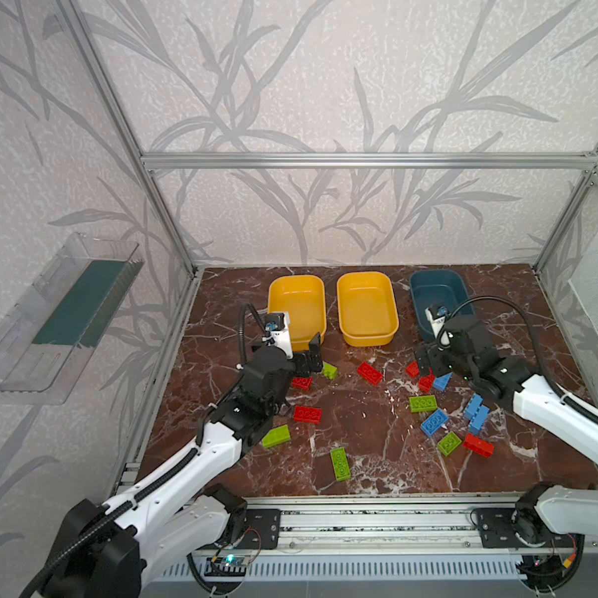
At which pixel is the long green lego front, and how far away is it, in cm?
(341, 463), 81.8 cm
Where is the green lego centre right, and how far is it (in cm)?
(418, 404), 90.9 cm
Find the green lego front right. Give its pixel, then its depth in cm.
(451, 442), 85.1 cm
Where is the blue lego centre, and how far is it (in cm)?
(434, 421), 88.3 cm
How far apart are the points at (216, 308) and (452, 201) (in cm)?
78.1
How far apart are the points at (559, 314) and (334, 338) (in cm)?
72.3
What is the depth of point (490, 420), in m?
0.900
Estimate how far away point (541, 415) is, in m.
0.529
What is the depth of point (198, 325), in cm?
108.9
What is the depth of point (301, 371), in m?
0.729
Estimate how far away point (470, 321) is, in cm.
63.5
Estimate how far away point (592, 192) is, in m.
1.011
